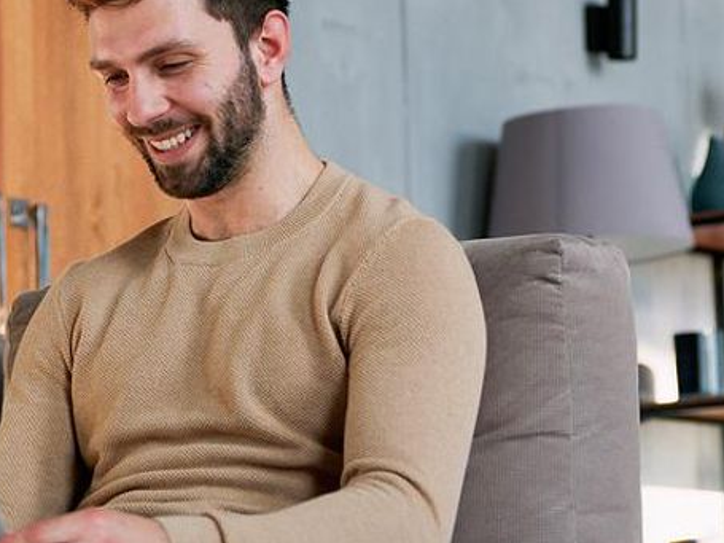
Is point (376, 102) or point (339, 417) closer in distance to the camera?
point (339, 417)

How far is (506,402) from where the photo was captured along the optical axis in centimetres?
208

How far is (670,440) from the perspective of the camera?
5.30 meters

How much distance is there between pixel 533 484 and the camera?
6.75ft

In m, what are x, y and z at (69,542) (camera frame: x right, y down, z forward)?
(-0.22, 0.21, 1.61)

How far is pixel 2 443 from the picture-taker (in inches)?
85.1

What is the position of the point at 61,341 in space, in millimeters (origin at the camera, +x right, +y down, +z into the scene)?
(-314, 73, 2208)

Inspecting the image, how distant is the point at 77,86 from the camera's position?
398 cm

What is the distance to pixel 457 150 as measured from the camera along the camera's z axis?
493 cm

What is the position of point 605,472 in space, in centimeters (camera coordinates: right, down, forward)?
(24, 20, 210)

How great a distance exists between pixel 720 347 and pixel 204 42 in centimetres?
316

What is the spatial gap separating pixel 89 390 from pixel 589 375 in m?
0.50

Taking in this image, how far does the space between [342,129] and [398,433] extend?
279 centimetres

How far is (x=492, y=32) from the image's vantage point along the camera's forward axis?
5067 millimetres

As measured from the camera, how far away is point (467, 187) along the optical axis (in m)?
4.95

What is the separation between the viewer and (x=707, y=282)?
5.56 m

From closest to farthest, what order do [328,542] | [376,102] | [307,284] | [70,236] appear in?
[328,542], [307,284], [70,236], [376,102]

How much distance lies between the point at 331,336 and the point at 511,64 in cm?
320

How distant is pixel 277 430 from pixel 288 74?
2535 mm

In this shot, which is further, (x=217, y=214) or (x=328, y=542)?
(x=217, y=214)

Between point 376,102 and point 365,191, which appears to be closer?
point 365,191

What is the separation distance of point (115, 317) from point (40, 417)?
0.43ft

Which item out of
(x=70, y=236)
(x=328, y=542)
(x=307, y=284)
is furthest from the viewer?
(x=70, y=236)
